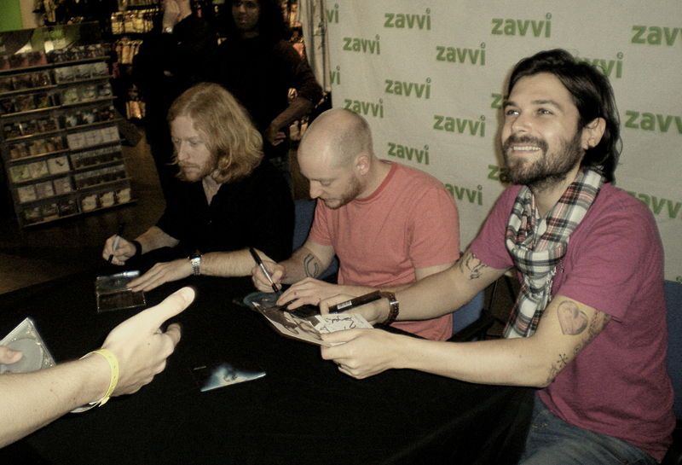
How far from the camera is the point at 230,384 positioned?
1.62m

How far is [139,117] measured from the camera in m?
9.55

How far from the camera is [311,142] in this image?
2.22 meters

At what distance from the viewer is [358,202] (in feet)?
7.71

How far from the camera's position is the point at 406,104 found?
3.83m

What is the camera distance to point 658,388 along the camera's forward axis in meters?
1.70

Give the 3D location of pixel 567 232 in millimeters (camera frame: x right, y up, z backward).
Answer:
(632, 0, -1695)

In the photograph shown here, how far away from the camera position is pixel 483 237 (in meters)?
2.04

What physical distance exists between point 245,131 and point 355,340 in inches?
60.1

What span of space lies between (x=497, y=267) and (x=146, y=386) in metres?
1.17

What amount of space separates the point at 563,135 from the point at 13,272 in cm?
449

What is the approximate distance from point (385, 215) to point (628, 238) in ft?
3.01

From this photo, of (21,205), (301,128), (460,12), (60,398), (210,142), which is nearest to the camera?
(60,398)

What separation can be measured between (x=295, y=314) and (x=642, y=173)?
77.9 inches

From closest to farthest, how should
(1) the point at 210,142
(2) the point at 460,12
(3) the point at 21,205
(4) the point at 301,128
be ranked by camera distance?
(1) the point at 210,142
(2) the point at 460,12
(3) the point at 21,205
(4) the point at 301,128

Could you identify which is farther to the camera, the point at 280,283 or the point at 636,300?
the point at 280,283

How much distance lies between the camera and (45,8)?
8.95m

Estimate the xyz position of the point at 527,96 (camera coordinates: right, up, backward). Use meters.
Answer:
(0.55, 0.40, -1.78)

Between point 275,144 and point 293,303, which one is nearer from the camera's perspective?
point 293,303

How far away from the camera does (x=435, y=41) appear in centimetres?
358

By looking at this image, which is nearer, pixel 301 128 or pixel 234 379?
pixel 234 379

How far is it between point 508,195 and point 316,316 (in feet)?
2.46

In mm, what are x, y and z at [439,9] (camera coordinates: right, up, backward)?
(569, 1287, -3512)
